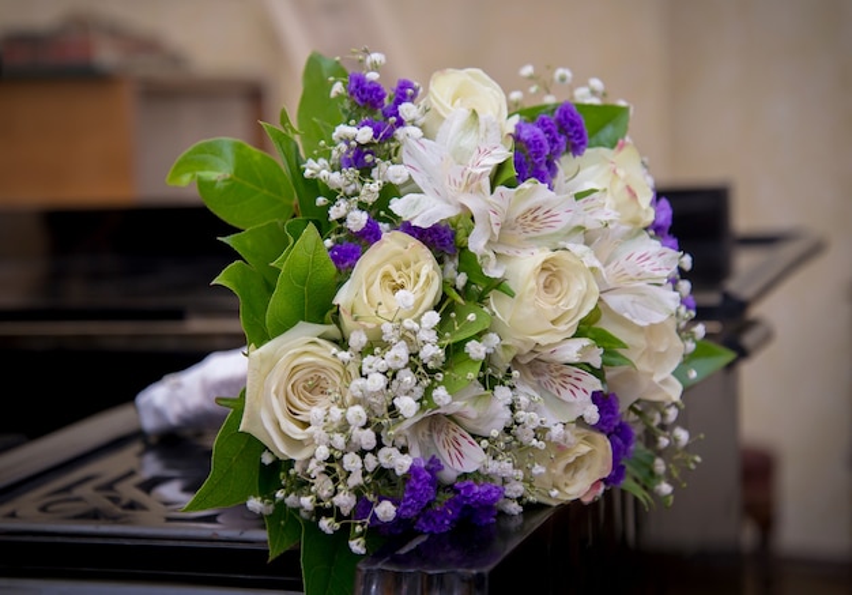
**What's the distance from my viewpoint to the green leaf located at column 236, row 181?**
About 981 millimetres.

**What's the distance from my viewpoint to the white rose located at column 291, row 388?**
About 903 millimetres.

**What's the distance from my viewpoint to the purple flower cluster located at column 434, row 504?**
About 901 millimetres.

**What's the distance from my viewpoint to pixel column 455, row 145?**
About 943 millimetres.

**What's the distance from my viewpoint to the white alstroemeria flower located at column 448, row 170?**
About 924 millimetres.

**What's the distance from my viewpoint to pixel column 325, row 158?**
About 963 millimetres.

